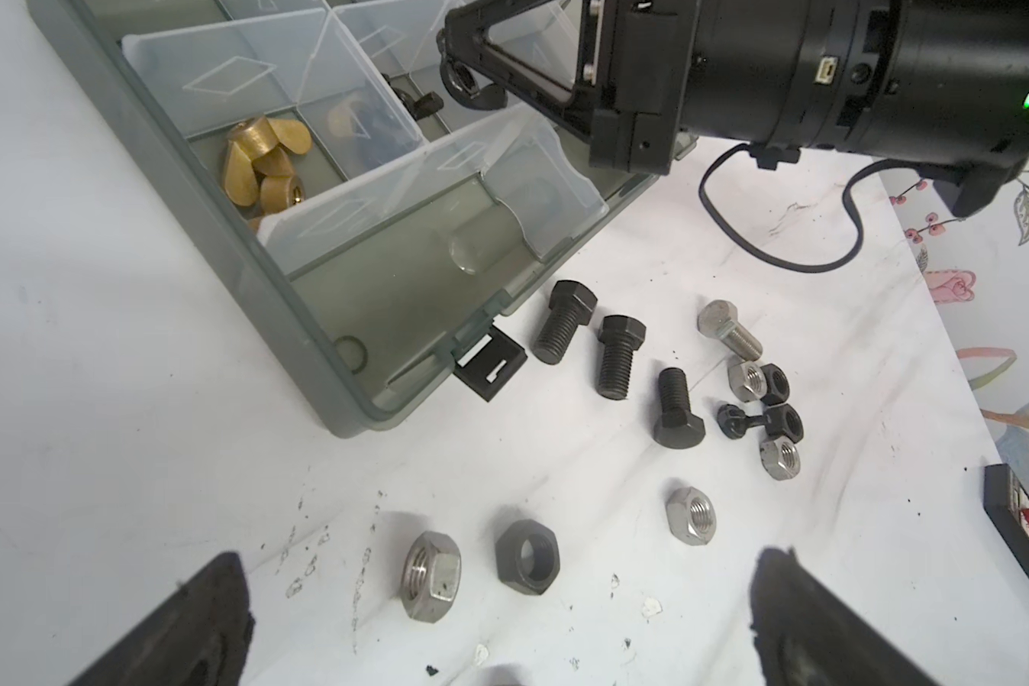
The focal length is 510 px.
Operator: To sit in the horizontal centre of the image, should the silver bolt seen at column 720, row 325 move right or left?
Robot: Left
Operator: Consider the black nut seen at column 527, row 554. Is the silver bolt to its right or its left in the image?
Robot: Right
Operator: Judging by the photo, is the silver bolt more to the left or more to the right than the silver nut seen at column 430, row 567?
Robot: Right
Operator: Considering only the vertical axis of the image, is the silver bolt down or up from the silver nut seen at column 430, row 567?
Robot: Up
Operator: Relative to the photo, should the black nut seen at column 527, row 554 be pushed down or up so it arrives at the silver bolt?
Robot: Up
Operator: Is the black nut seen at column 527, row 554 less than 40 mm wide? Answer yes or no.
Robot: Yes
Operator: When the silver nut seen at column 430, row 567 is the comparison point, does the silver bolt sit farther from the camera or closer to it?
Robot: Farther
